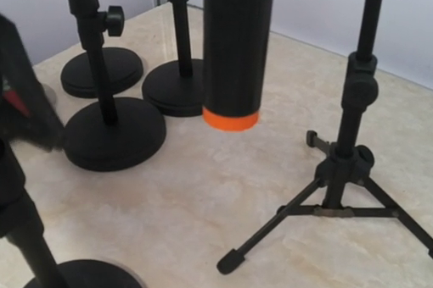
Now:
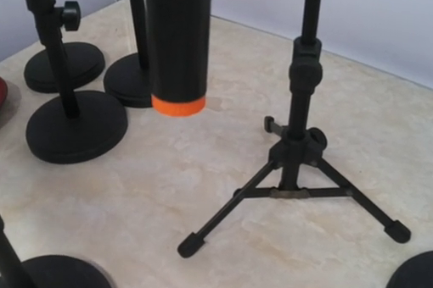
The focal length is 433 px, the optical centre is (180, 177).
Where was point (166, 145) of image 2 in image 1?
[206, 156]
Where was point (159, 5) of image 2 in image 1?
[218, 15]
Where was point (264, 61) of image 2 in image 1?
[305, 73]
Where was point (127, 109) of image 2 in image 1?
[166, 118]
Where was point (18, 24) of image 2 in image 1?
[55, 27]
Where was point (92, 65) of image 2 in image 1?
[131, 71]
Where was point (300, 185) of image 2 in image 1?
[344, 204]
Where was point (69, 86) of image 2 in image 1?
[108, 92]
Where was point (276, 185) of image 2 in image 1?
[319, 202]
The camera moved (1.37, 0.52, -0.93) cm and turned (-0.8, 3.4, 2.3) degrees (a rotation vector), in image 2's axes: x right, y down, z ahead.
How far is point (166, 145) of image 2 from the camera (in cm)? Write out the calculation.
Same point in image 1: (206, 156)
Lens distortion: small
Without the rotation = (206, 156) rotated by (0.8, -3.4, -2.3) degrees = (179, 149)
Disparity in x = 179 - 166 = 13 px
Pixels from centre = 179 - 180 = -1 px
Depth = (focal length * move right - pixels from centre * move ahead) / disparity = (433 * 1.37 - (-1) * (-0.93)) / 13 = (593.21 - 0.93) / 13 = 592.28 / 13 = 45.6 cm
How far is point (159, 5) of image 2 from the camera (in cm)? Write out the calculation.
Same point in image 1: (218, 15)
Lens distortion: too large to triangulate
Estimated depth: about 20.6 cm
